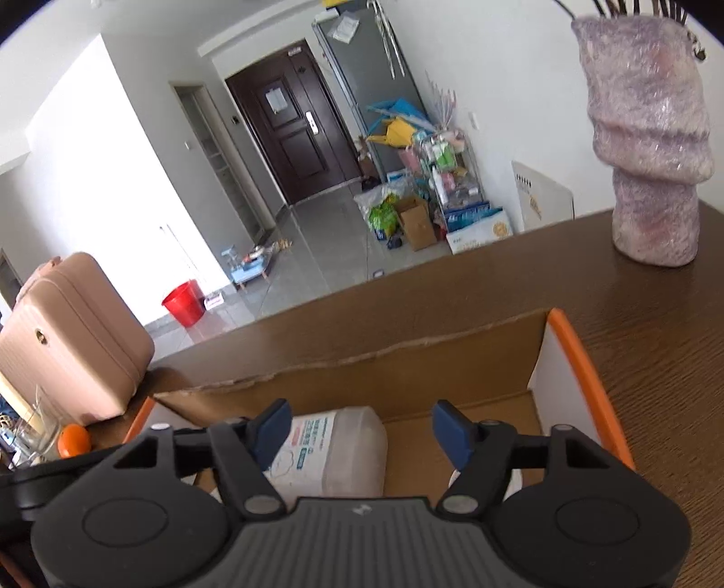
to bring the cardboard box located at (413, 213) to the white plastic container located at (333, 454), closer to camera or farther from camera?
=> closer
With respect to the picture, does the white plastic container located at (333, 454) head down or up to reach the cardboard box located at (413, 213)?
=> up
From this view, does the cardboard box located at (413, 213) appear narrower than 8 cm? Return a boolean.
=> False
